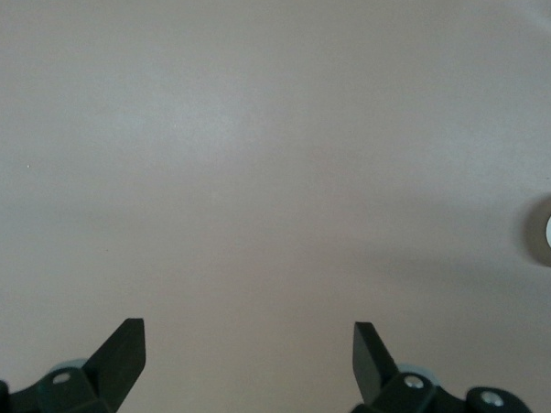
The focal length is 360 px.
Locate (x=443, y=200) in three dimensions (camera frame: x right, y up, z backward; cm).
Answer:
(26.8, 1.0, -56.7)

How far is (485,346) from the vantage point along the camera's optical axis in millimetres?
588

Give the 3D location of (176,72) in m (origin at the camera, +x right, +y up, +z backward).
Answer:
(-0.165, 0.222, -0.586)

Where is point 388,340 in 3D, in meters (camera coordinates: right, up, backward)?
(0.193, -0.228, -0.604)

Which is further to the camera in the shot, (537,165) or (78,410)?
(537,165)

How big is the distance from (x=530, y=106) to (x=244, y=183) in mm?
455

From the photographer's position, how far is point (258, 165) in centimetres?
59.0

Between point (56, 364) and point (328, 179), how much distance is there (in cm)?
63.2

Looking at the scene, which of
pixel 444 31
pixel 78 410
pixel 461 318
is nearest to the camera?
pixel 78 410

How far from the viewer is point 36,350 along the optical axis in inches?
26.81

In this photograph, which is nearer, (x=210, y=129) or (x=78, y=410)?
(x=78, y=410)

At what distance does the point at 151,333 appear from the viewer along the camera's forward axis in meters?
0.650

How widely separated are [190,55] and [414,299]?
1.798ft

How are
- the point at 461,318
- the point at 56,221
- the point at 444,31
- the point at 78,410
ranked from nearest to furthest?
1. the point at 78,410
2. the point at 444,31
3. the point at 461,318
4. the point at 56,221

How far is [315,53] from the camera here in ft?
1.835

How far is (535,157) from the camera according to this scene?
54.4 centimetres

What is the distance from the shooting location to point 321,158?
0.579 meters

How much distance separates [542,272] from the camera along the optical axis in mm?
563

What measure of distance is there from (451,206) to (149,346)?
585mm

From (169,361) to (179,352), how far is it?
2.8cm

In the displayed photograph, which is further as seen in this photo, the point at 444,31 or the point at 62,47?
the point at 62,47

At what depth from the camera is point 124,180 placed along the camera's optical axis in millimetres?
619
